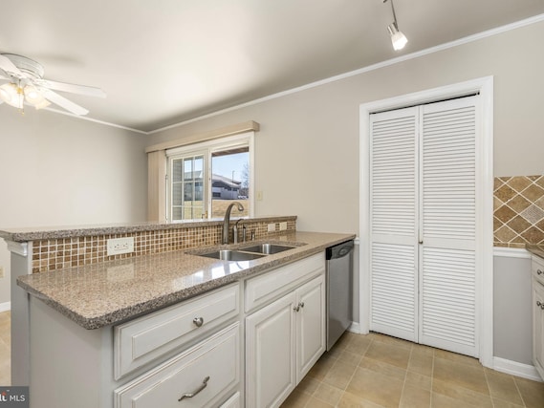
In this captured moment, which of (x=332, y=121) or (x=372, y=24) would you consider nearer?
(x=372, y=24)

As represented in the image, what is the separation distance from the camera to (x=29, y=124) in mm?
3235

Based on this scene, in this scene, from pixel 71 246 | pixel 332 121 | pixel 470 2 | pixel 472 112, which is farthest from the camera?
pixel 332 121

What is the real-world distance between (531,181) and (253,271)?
2.00m

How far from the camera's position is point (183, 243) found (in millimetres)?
1669

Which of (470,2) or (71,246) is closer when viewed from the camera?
(71,246)

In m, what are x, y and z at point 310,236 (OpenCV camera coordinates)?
(0.35, 0.29, 2.39)

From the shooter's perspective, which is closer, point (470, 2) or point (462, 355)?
point (470, 2)

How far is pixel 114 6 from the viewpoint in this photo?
1684 millimetres

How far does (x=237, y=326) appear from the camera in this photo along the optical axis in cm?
116

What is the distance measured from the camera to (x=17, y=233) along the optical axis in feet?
3.37

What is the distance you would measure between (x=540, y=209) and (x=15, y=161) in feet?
16.6

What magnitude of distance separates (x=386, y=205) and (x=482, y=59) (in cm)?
128

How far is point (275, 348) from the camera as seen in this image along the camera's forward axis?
1.39 m

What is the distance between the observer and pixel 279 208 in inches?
119

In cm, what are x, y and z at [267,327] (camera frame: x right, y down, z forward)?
(-2, 63, 134)

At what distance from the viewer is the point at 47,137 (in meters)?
3.39

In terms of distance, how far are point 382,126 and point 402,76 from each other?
0.42m

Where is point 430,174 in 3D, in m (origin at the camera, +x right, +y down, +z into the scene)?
(1.31, -0.24, 2.19)

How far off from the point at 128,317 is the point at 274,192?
2379mm

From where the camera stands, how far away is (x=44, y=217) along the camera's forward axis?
338 centimetres

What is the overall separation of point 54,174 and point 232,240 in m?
3.03

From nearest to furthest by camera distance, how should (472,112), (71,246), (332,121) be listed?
(71,246)
(472,112)
(332,121)
